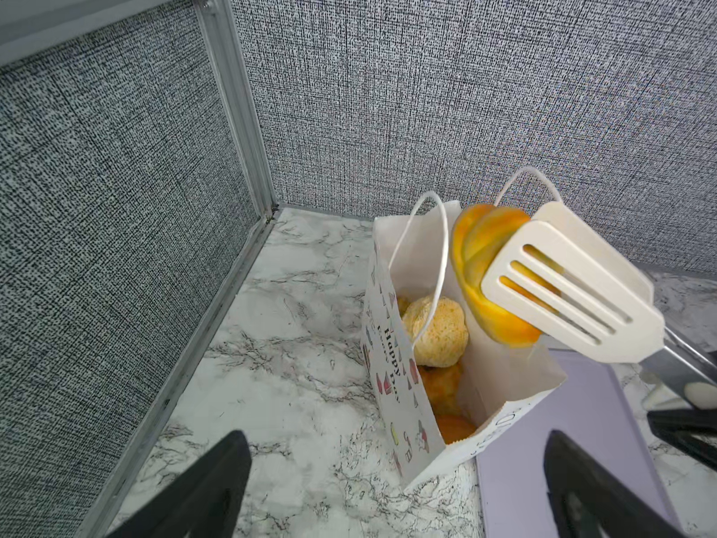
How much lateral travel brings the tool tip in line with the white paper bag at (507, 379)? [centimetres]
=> 11.8 cm right
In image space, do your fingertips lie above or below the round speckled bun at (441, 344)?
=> below
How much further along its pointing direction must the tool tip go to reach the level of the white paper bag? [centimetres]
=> 16.5 cm
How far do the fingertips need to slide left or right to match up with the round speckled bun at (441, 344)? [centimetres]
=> 5.9 cm right
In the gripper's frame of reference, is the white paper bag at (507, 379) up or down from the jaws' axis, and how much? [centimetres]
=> 13.7 cm down
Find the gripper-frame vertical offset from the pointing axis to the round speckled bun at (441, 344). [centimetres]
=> 13.6 cm down
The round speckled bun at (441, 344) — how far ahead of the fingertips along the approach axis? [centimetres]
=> 21.6 cm
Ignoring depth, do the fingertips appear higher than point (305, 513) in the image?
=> yes
